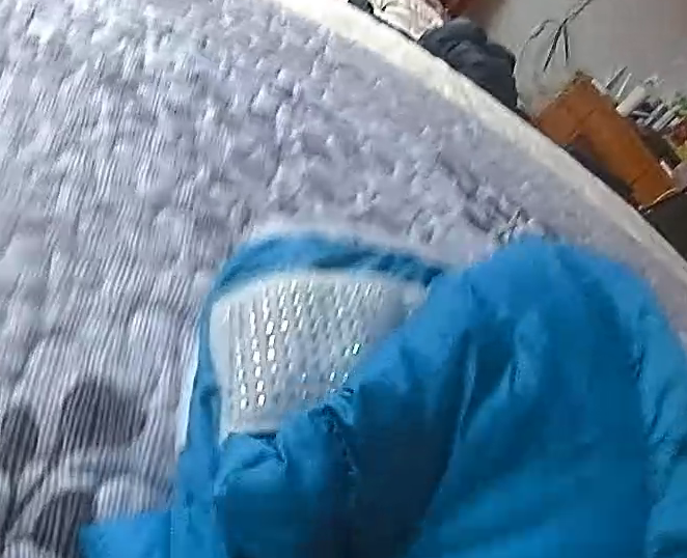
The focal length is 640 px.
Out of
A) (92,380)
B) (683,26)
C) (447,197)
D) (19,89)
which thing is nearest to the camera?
(92,380)

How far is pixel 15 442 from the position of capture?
0.475 feet

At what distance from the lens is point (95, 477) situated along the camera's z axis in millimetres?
153

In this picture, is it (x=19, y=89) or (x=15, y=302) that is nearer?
(x=15, y=302)

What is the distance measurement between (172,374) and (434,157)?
326 millimetres

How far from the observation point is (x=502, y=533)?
12.3 cm

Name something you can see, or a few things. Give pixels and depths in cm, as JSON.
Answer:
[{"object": "jacket", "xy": [543, 494], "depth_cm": 12.9}]

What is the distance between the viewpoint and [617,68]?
308.3 centimetres

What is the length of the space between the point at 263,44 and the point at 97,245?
27.9 cm

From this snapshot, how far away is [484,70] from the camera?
0.87 m

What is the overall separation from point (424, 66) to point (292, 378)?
2.016 ft

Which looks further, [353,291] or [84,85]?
[84,85]

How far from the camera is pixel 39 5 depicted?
0.31 m

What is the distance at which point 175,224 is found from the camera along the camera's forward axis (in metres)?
0.25

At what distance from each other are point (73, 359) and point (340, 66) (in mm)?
387

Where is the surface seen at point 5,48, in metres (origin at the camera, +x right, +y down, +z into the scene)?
(-0.157, -0.122, 0.267)

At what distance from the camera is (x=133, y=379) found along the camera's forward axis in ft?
0.60

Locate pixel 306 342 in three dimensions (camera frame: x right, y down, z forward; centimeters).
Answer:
(-0.8, 1.3, 13.2)
